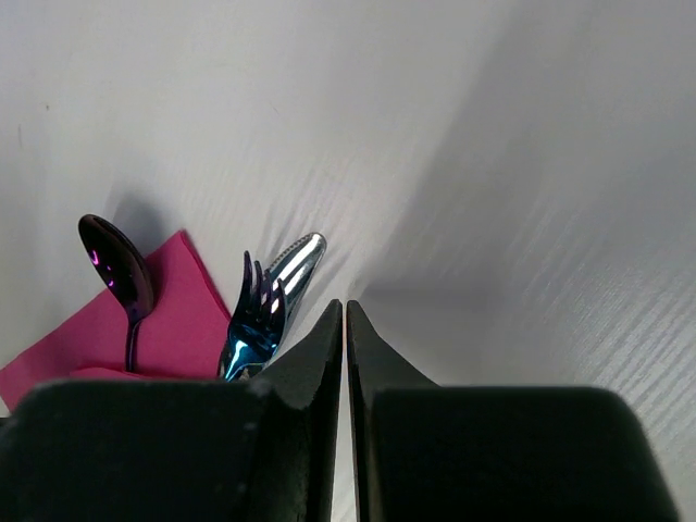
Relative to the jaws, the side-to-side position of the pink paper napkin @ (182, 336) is 0.076 m to the left.
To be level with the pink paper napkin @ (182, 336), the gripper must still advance 0.018 m.
